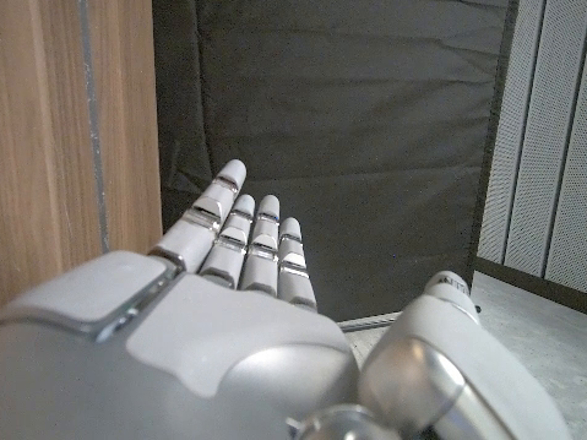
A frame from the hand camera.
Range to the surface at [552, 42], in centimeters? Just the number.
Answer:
121.1
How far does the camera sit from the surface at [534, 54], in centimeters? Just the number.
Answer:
127.9
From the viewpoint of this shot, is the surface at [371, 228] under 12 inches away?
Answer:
No
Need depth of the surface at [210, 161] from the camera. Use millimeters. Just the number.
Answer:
600
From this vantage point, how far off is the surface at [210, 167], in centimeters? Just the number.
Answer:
60.2
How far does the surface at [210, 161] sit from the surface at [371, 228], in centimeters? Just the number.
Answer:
43.2
